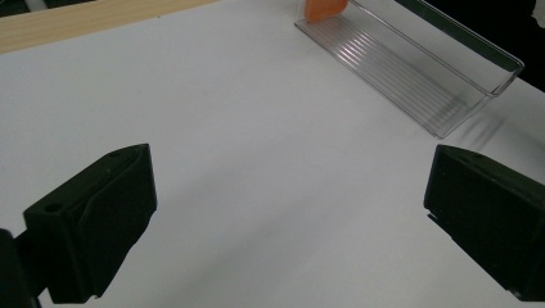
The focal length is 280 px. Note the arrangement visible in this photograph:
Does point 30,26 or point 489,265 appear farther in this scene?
point 30,26

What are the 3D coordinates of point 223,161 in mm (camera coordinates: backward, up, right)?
(-252, -6, -45)

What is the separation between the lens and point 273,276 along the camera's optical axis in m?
0.206

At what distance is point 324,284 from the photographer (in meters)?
0.210

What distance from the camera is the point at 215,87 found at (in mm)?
300

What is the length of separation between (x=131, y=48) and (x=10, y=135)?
0.144 m

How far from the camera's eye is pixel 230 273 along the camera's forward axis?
202 mm

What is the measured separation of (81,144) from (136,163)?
0.657ft

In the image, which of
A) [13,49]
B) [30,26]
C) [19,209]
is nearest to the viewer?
[19,209]

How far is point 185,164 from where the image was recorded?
0.800 ft

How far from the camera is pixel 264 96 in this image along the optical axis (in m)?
0.307

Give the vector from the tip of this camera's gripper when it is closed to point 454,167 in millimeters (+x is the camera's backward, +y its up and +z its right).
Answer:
(31, -2, 43)

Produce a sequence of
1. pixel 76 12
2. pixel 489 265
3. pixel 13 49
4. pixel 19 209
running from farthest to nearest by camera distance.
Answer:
pixel 76 12 → pixel 13 49 → pixel 19 209 → pixel 489 265

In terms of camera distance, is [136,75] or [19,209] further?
[136,75]

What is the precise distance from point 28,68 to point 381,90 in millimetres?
381

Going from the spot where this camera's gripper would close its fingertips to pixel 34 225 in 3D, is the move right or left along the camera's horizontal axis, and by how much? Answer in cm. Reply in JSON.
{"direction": "left", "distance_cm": 5.6}

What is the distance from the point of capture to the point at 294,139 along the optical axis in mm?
282

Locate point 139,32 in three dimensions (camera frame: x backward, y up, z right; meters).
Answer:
(-0.326, 0.143, -0.157)

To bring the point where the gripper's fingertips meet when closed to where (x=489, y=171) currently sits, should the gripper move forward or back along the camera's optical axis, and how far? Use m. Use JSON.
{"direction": "back", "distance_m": 0.039}

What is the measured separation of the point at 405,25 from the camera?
1.240 ft

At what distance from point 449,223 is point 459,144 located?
0.294 metres

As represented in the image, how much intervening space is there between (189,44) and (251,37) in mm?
79

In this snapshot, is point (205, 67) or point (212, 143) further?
point (205, 67)

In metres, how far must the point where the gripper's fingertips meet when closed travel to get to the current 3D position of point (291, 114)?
0.193

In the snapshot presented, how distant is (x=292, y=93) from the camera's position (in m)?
0.318

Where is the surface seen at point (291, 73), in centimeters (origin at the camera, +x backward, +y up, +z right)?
(-33.6, 9.7, 2.2)

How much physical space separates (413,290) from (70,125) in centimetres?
32.0
